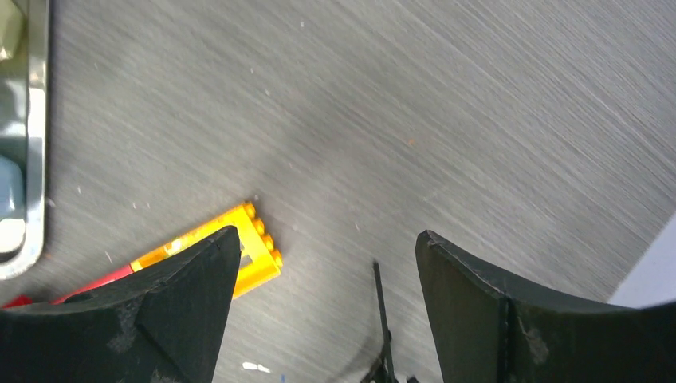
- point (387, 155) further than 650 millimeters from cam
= no
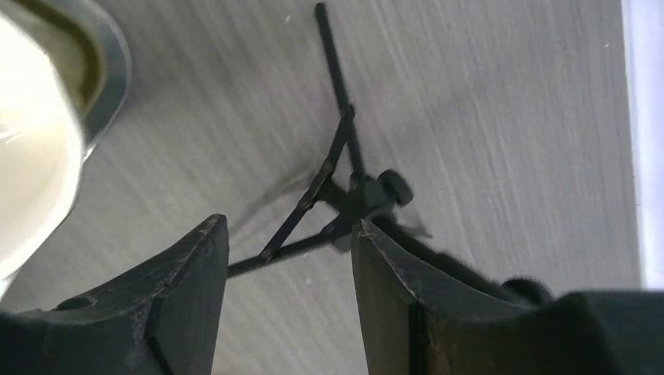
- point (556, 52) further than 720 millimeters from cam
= no
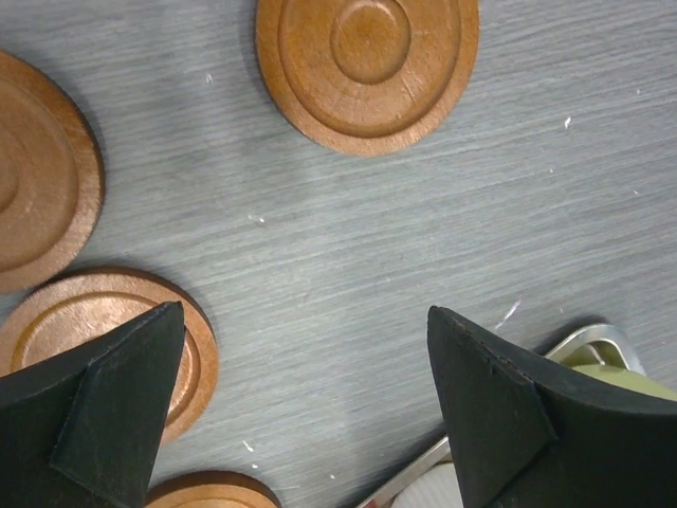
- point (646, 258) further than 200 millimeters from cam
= yes
